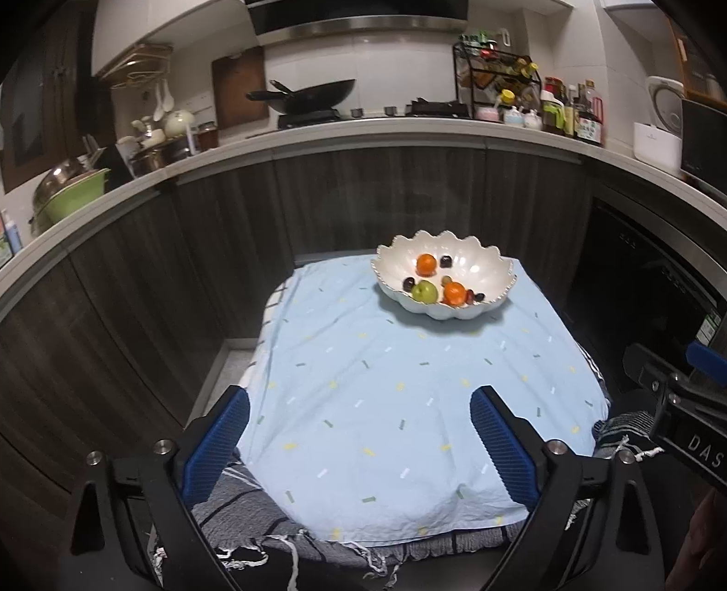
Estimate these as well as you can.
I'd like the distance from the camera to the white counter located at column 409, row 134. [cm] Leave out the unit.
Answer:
65.1
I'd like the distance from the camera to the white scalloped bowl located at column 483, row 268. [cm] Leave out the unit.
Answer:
58.0
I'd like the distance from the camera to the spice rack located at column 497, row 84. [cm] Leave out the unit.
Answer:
84.8
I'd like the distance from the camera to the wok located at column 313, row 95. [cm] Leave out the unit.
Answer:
74.0
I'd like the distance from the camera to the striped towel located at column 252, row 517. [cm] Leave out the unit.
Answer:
20.0
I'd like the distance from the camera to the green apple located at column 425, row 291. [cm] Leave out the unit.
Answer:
49.2
